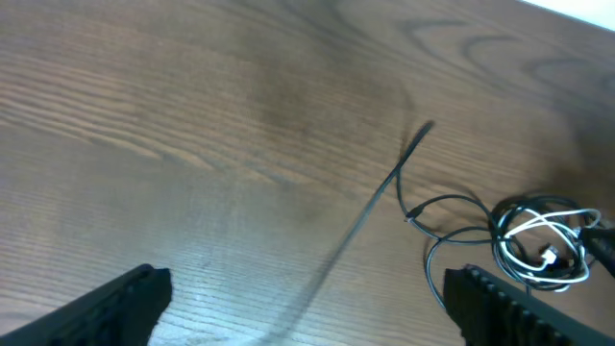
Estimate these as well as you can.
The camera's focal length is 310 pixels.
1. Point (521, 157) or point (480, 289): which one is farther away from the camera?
Point (521, 157).
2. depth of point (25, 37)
About 34.8 cm.
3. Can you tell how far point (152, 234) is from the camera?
About 34.8 cm.
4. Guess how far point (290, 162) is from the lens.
About 38.3 cm.
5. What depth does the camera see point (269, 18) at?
About 39.9 cm.
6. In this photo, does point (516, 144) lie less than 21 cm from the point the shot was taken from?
No.
